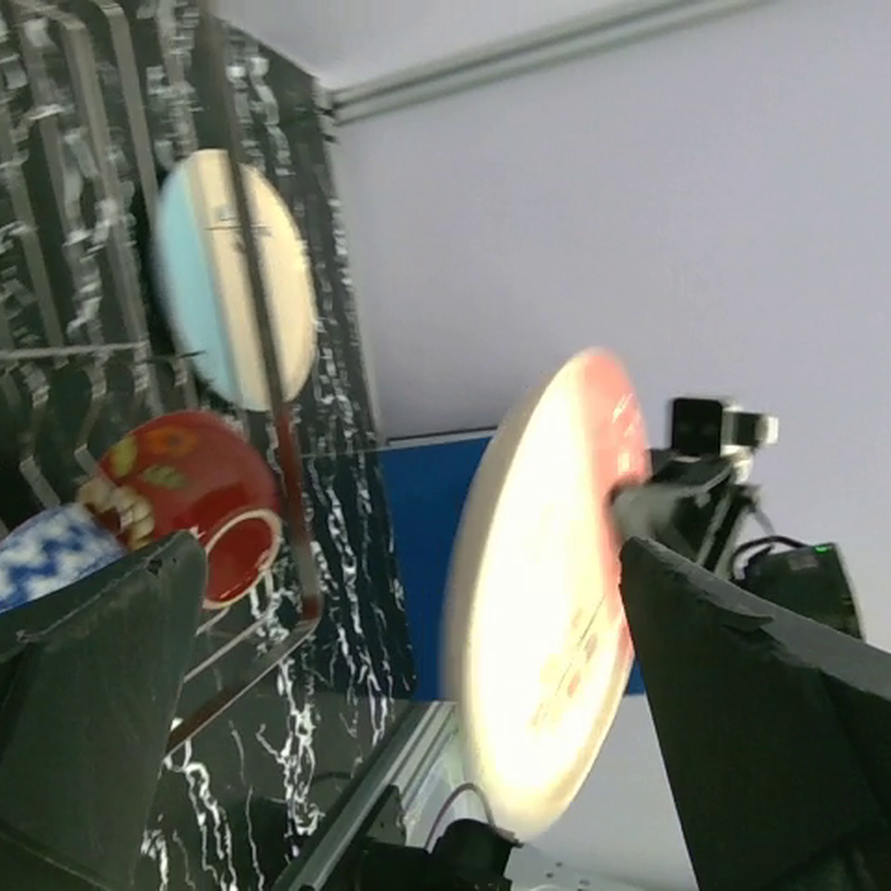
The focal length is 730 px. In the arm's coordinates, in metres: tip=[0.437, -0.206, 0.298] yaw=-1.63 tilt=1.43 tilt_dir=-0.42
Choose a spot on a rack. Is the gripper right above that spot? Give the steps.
Rack: pixel (6, 134)
Spot straight below the gripper: left of the picture
Error right in the picture ≈ 0.079 m
Error up in the picture ≈ 0.264 m
Picture right, in the arm's axes = (cos(yaw), sin(yaw)) = (cos(-1.63), sin(-1.63)) = (-0.059, -0.998)
Picture up, in the arm's axes = (-sin(yaw), cos(yaw)) = (0.998, -0.059)
Move = error right × picture right + error up × picture up = 0.079 × (-0.059, -0.998) + 0.264 × (0.998, -0.059) = (0.259, -0.094) m
New position = tip + move = (0.437, -0.206) + (0.259, -0.094) = (0.696, -0.300) m
Length of the move = √(0.259² + (-0.094)²) = 0.276 m
Lined up (within 0.02 m)? 0.276 ≥ 0.02, so no
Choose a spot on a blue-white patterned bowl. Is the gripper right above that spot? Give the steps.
Blue-white patterned bowl: pixel (60, 546)
Spot straight below the gripper: left of the picture
Error right in the picture ≈ 0.072 m
Error up in the picture ≈ 0.023 m
Picture right, in the arm's axes = (cos(yaw), sin(yaw)) = (cos(-1.63), sin(-1.63)) = (-0.059, -0.998)
Picture up, in the arm's axes = (-sin(yaw), cos(yaw)) = (0.998, -0.059)
Move = error right × picture right + error up × picture up = 0.072 × (-0.059, -0.998) + 0.023 × (0.998, -0.059) = (0.019, -0.073) m
New position = tip + move = (0.437, -0.206) + (0.019, -0.073) = (0.456, -0.279) m
Length of the move = √(0.019² + (-0.073)²) = 0.075 m
Lined up (within 0.02 m)? 0.075 ≥ 0.02, so no
